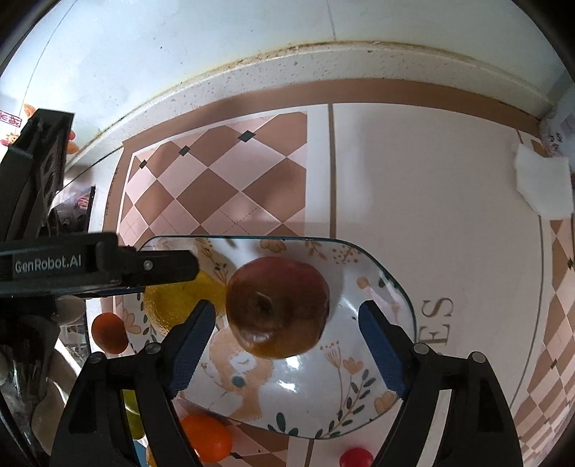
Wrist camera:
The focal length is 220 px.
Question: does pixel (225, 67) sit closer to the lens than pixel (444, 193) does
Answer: no

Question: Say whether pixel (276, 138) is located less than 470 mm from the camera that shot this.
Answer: yes

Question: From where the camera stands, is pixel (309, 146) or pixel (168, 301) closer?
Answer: pixel (168, 301)

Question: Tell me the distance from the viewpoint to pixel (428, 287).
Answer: 143 mm

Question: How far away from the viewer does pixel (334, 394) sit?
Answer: 144 mm

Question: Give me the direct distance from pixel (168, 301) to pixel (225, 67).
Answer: 230 mm

